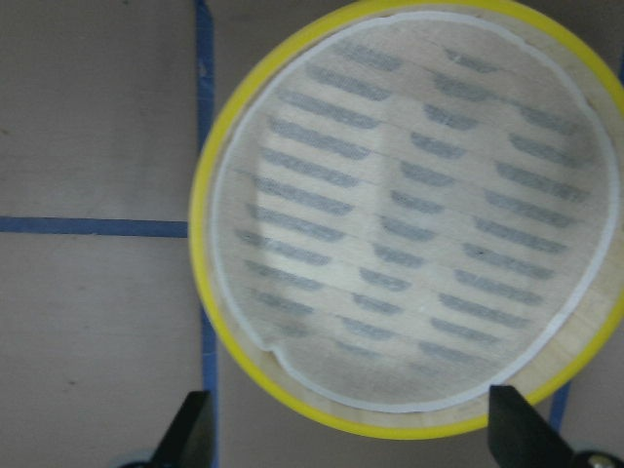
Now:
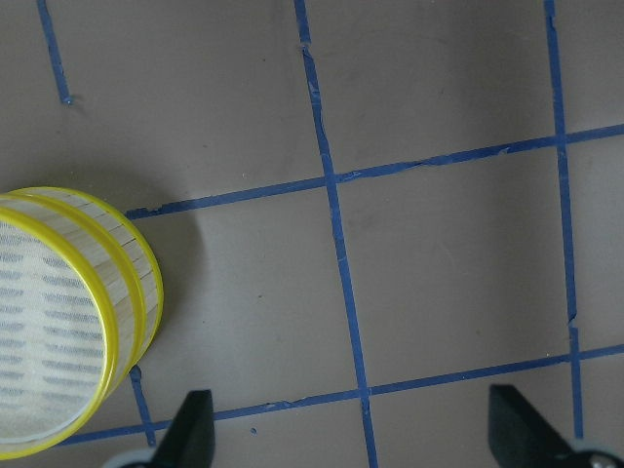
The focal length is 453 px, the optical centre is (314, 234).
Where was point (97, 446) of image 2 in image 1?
out of view
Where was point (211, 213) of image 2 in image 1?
[4, 243]
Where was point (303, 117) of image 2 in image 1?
[177, 118]
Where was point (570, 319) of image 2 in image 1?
out of view
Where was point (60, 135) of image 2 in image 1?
out of view
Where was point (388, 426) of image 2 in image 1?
out of view
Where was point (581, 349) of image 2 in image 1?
out of view
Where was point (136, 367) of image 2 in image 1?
out of view
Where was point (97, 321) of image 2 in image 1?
out of view
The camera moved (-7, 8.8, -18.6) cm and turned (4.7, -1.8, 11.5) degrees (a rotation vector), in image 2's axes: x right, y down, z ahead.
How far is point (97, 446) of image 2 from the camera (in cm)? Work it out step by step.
Match in image 1: out of view, so can't triangulate
Estimated depth ≈ 51.7 cm
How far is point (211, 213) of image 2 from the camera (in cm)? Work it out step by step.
Match in image 1: (4, 243)
Lens distortion: small
With the camera's turn undone = (4, 243) rotated by (-4.7, 1.8, -11.5) degrees = (33, 339)
Disparity in x = 33 − 211 = -178 px
Pixels from centre = 33 − 314 = -281 px
Depth = (focal length × move right − pixels from centre × move ahead) / disparity = (453 × (-7) − (-281) × (-18.6)) / (-178) = (-3171 − 5226.6) / (-178) = -8397.6 / (-178) = 47.2 cm
